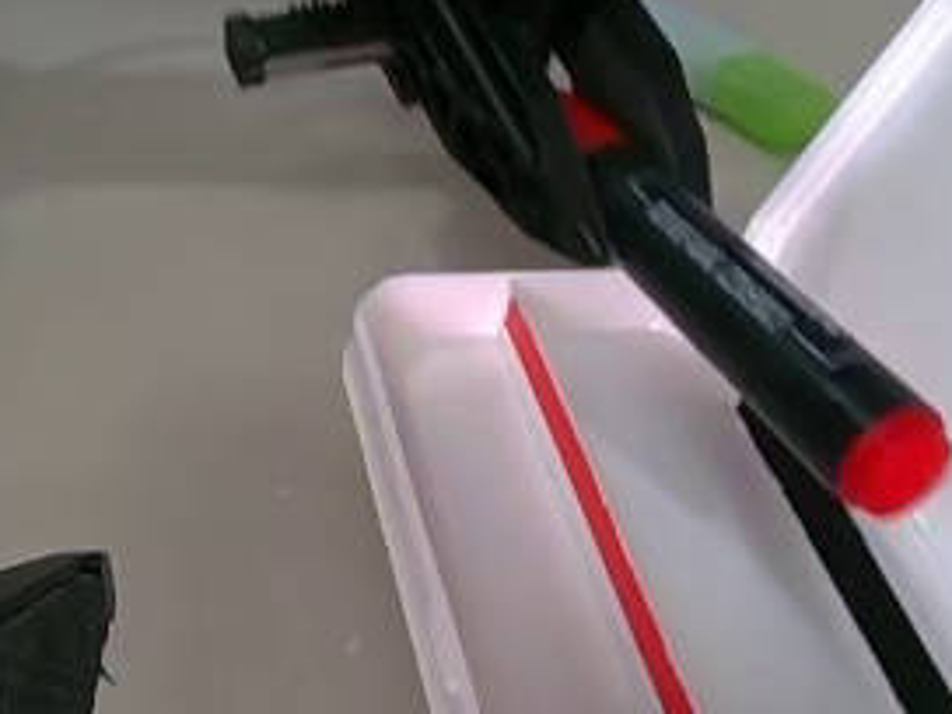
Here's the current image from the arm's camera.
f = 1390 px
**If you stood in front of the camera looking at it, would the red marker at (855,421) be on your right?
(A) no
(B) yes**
(A) no

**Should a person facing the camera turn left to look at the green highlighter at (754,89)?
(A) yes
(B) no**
(A) yes

